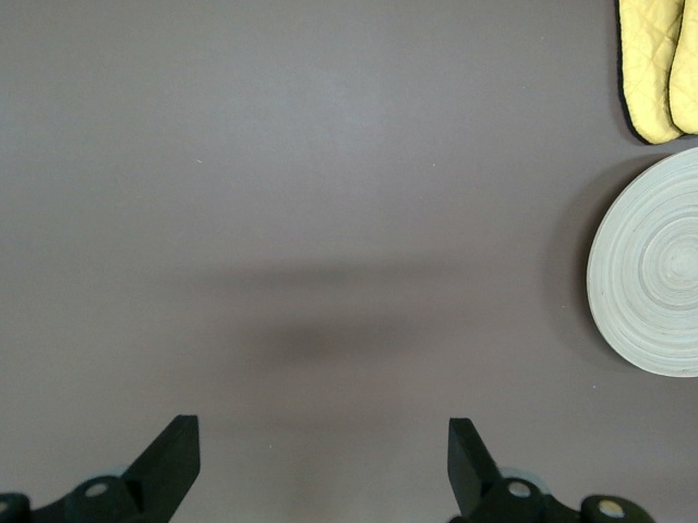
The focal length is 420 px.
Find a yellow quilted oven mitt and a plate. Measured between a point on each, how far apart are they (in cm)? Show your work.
Yellow quilted oven mitt: pixel (650, 22), depth ≈ 48.3 cm
Plate: pixel (644, 258), depth ≈ 53.7 cm
Offset across the image ≈ 27.3 cm
Depth offset = 53.7 - 48.3 = 5.4 cm
Straight-line distance = sqrt(offset across the image^2 + depth offset^2) = sqrt(27.3^2 + 5.4^2) = 27.8 cm
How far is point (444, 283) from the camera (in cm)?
54.6
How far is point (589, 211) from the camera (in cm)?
53.9
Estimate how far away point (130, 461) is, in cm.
57.2
